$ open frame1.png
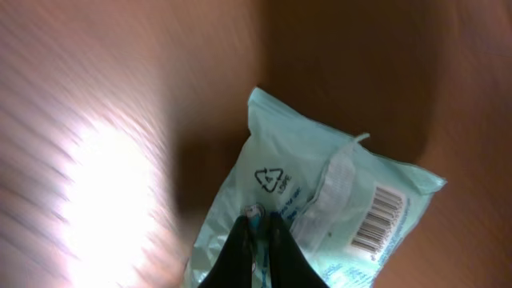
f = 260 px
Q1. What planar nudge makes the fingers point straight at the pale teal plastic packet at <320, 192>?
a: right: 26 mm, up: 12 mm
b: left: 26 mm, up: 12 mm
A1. a: right: 26 mm, up: 12 mm

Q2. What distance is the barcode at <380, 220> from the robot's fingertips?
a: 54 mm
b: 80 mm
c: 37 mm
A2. a: 54 mm

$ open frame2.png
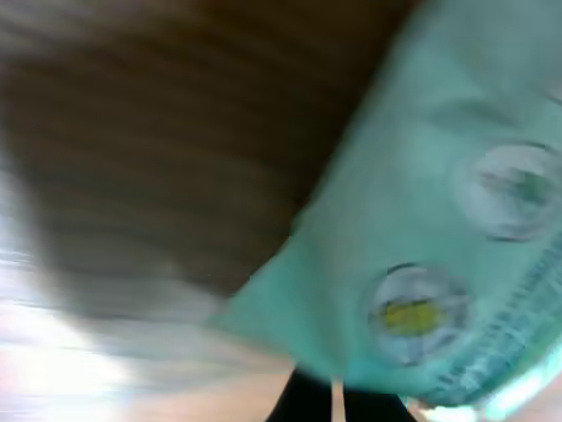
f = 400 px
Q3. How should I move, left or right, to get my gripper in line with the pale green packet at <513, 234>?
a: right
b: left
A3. a: right

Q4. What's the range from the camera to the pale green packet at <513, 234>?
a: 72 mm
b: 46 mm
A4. a: 72 mm

